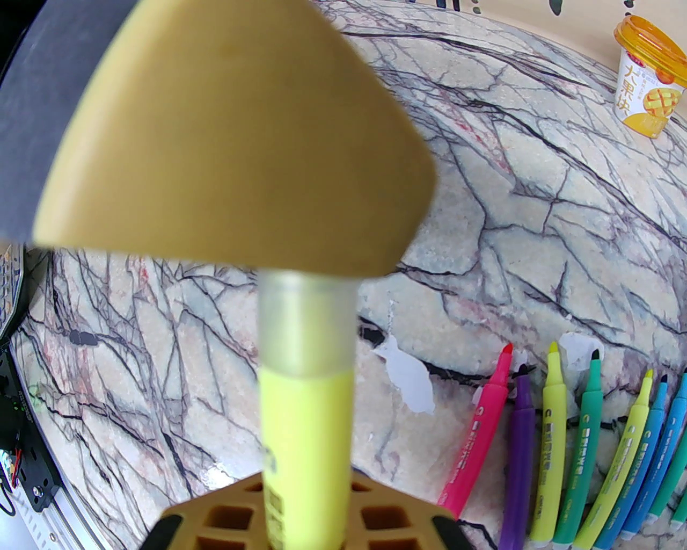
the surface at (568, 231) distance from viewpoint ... 19.9 centimetres
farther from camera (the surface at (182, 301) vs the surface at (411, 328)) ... The surface at (182, 301)
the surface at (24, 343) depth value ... 31.1 centimetres
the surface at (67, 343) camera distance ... 28.7 centimetres
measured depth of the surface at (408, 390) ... 19.3 centimetres
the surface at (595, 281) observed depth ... 18.0 centimetres
